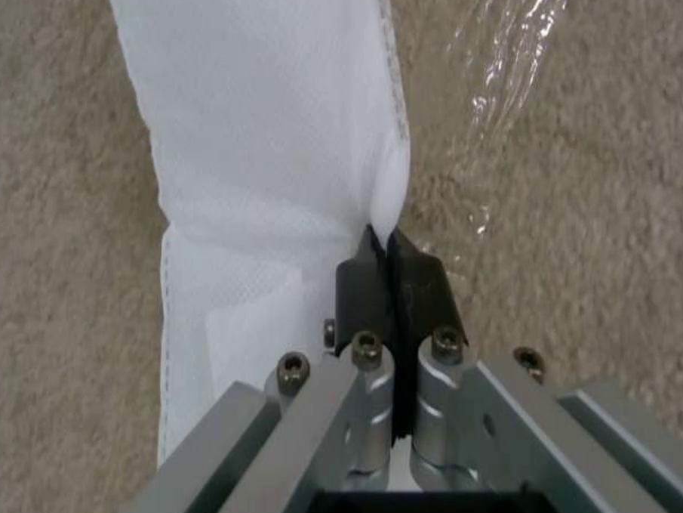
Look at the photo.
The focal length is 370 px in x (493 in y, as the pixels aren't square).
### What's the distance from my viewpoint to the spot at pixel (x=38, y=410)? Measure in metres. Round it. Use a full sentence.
The z-distance from the camera to the spot at pixel (x=38, y=410) is 0.16 metres.

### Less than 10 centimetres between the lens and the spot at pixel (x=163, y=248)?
no

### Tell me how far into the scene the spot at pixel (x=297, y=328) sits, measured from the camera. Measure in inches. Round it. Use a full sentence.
The spot at pixel (x=297, y=328) appears at a camera distance of 5 inches.

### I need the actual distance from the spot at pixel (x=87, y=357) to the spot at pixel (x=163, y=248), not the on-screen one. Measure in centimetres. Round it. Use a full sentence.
distance from the spot at pixel (x=87, y=357) to the spot at pixel (x=163, y=248) is roughly 5 centimetres

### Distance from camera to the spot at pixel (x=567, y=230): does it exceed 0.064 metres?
yes

